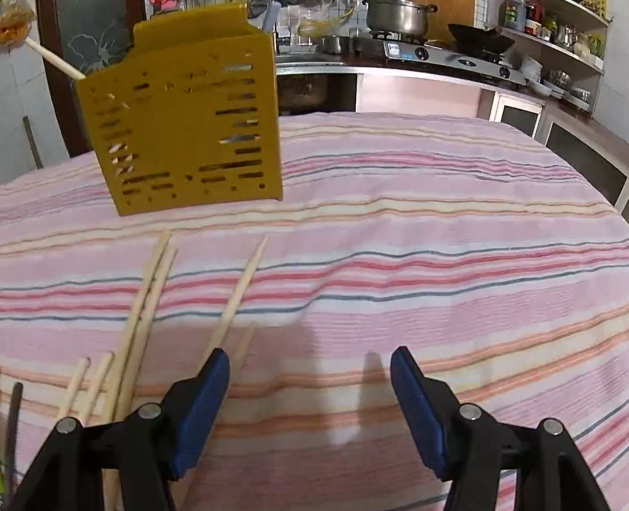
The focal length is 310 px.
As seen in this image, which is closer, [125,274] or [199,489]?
[199,489]

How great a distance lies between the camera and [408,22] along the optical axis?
0.859m

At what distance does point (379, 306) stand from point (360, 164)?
0.162 m

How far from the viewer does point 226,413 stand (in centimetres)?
11.8

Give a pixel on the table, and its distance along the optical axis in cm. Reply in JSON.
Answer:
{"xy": [456, 243], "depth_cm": 19.9}

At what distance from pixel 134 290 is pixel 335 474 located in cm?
15.6

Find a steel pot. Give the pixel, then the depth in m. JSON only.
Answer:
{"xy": [397, 14], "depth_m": 0.845}

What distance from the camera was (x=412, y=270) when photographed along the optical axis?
0.179 meters

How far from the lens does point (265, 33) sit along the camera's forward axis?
0.159 metres

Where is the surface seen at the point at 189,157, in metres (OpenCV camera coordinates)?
(-0.095, -0.076, 0.211)

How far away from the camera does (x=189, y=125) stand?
0.194m

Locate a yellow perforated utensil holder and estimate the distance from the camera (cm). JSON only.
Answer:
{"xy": [193, 128], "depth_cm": 19.6}

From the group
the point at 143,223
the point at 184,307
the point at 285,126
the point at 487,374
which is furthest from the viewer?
the point at 285,126

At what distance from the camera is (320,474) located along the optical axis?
0.100 metres

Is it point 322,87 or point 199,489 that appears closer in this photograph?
point 199,489

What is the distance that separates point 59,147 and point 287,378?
194.4cm

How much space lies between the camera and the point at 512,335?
0.473 ft

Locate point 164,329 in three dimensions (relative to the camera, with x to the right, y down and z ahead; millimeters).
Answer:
(-82, 40, 149)

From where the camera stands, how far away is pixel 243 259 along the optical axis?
0.617 ft

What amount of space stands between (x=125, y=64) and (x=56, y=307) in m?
0.177
